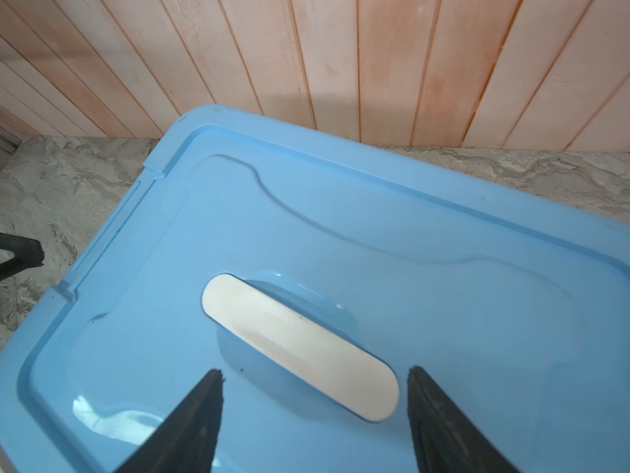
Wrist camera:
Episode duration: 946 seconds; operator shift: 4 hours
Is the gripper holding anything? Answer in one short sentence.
No, the gripper's fingers are open with nothing held between them.
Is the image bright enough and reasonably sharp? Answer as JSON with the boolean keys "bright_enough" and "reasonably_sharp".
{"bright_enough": true, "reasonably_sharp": true}
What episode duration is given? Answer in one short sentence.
The episode duration is 946 seconds.
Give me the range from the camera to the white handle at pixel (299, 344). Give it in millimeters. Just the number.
134
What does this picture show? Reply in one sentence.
A white, round-ended bar lies on a light blue plastic surface with a raised rim, in front of a wood-panelled wall, with dark gripper fingers at the bottom of the view.
